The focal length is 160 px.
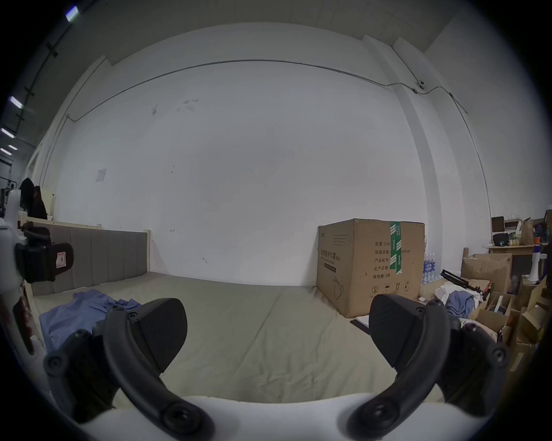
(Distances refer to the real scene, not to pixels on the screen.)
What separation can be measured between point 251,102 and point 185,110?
2.550 ft

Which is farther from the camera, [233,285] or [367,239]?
[233,285]

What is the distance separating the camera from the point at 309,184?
1387 millimetres

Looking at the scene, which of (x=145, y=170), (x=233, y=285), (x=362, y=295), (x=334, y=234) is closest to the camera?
(x=362, y=295)

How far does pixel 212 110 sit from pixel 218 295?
1757 millimetres

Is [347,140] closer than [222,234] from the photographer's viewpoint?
No

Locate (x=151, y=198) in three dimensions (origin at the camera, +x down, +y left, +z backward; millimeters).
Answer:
(-215, 1215, -1290)

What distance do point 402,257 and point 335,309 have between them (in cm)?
47.8

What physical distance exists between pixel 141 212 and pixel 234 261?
1078 millimetres

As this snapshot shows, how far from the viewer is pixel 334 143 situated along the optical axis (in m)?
1.45

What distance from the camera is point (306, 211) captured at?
1.36 metres

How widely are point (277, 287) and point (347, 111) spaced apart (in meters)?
1.99

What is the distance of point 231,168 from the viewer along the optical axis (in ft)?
4.47

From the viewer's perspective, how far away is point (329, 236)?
106.9 centimetres

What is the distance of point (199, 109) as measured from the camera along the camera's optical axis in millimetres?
1411

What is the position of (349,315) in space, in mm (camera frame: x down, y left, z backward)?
(472, -369, -675)

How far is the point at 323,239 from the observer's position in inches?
47.47

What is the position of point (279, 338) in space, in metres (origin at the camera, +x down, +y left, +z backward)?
(0.448, -0.014, -0.522)

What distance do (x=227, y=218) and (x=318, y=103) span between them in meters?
1.59

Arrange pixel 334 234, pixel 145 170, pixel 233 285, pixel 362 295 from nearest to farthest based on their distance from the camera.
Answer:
pixel 362 295, pixel 334 234, pixel 233 285, pixel 145 170

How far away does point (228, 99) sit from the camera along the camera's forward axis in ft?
4.73

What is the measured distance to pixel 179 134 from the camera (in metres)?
1.37
